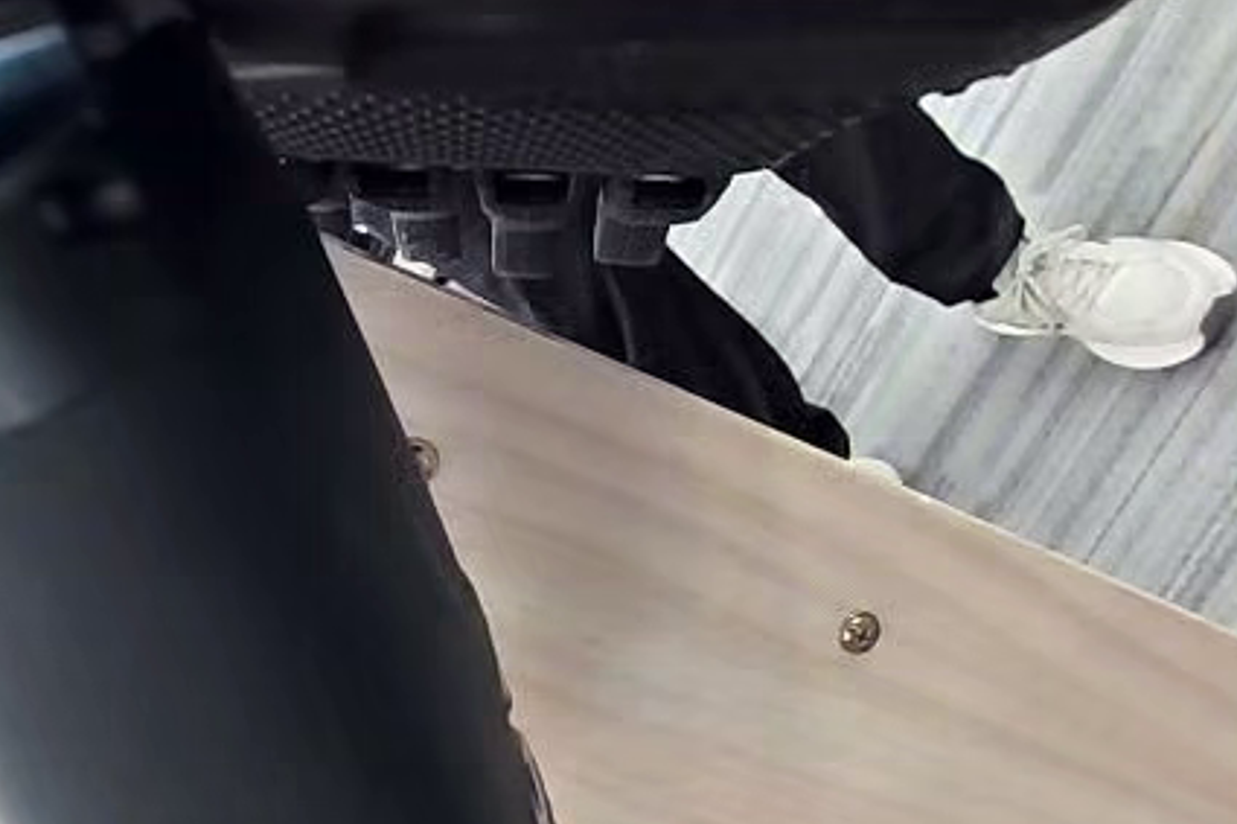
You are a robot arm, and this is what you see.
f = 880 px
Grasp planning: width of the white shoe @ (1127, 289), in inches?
For the white shoe @ (1127, 289), the width is 4.8 inches.

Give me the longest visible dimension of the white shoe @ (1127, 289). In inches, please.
Taking its longest dimension, the white shoe @ (1127, 289) measures about 7.7 inches.

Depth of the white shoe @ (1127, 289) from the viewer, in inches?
Measured from the camera, the white shoe @ (1127, 289) is 34.3 inches away.

